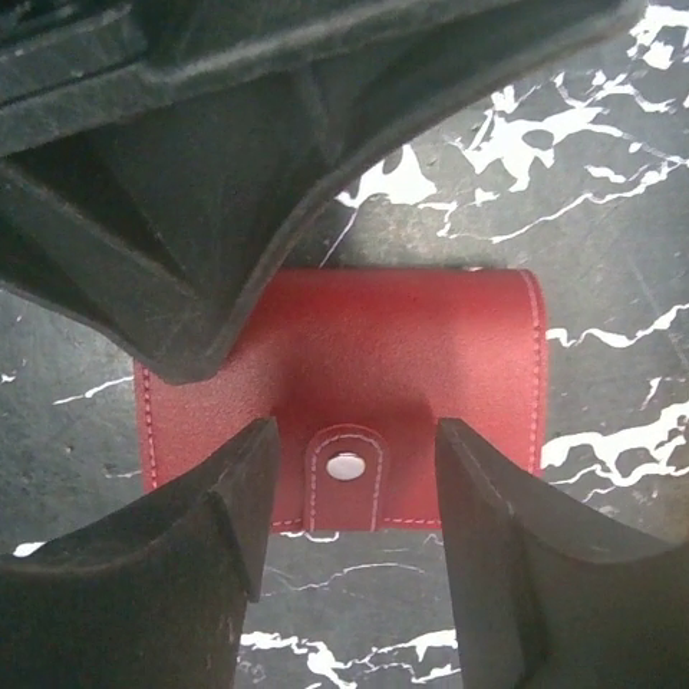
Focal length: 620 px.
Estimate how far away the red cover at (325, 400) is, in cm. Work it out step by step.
Real size ≈ 10.3 cm
Edge pixels: (138, 400), (544, 400)
Apparent size = 544 − 138 = 406 px
Distance from the camera = focal length × real size ÷ apparent size = 620 × 10.3 ÷ 406 = 15.7 cm
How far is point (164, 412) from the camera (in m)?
0.15
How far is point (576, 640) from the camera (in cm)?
6.3
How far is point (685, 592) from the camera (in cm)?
4.3
